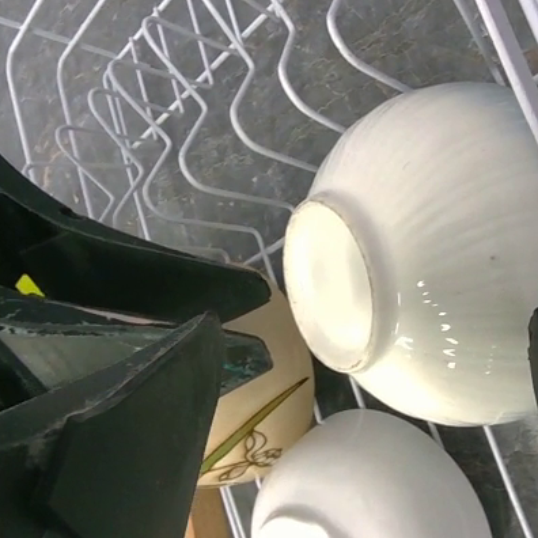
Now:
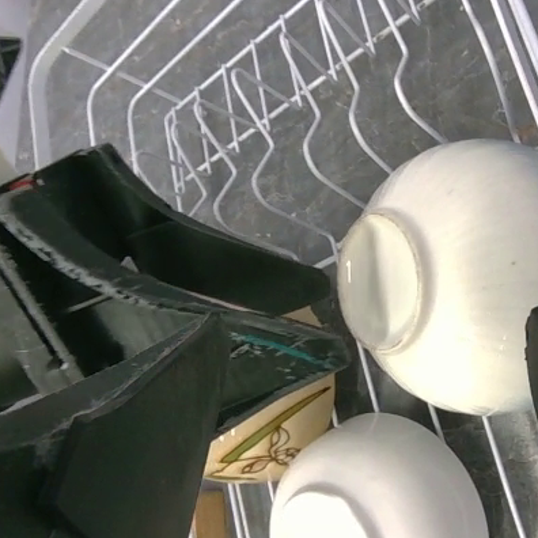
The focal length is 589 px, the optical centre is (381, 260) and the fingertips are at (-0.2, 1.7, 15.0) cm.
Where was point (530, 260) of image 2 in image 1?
[511, 248]
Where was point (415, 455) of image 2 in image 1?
[402, 461]
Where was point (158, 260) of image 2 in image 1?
[57, 276]
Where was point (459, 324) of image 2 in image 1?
[432, 338]
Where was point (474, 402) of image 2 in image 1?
[464, 418]
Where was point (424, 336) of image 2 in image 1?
[388, 354]
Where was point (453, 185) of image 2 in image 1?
[408, 155]
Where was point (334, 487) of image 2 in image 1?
[309, 509]
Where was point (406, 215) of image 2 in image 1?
[353, 200]
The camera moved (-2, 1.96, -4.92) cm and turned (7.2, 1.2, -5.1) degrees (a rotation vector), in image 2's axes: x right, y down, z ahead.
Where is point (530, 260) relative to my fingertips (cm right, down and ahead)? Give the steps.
In image 1: (511, 248)
Lens distortion: small
Without the rotation = (511, 248) rotated by (-7.2, -1.2, 5.1) degrees = (496, 333)
Shift in y = 333 - 260 = 73 px
Pixels from centre = 333 - 260 = 73 px
Depth = (focal length · move down - pixels from centre · move ahead) / shift = (589 · 1.96 - 73 · (-4.92)) / 73 = (1154.44 - (-359.16)) / 73 = 1513.6 / 73 = 20.7 cm
Right of the camera = (x - centre x) · depth / focal length = (530 - 381) · 20.7 / 589 = 5.2 cm
Down from the camera = (y - centre y) · depth / focal length = (260 - 260) · 20.7 / 589 = 0.0 cm
From the fingertips = (right, down, depth) - fingertips = (5.2, 0.0, 20.7) - (-0.2, 1.7, 15.0) = (5.4, -1.7, 5.7) cm
Between the fingers? no
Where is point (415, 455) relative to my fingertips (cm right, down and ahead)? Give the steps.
In image 1: (402, 461)
Lens distortion: small
Without the rotation = (402, 461) rotated by (-7.2, -1.2, 5.1) degrees = (368, 548)
Shift in y = 548 - 455 = 93 px
Pixels from centre = 548 - 260 = 288 px
Depth = (focal length · move down - pixels from centre · move ahead) / shift = (589 · 1.96 - 288 · (-4.92)) / 93 = (1154.44 - (-1416.96)) / 93 = 2571.4 / 93 = 27.6 cm
Right of the camera = (x - centre x) · depth / focal length = (415 - 381) · 27.6 / 589 = 1.6 cm
Down from the camera = (y - centre y) · depth / focal length = (455 - 260) · 27.6 / 589 = 9.1 cm
From the fingertips = (right, down, depth) - fingertips = (1.6, 9.1, 27.6) - (-0.2, 1.7, 15.0) = (1.8, 7.4, 12.6) cm
Between the fingers? no
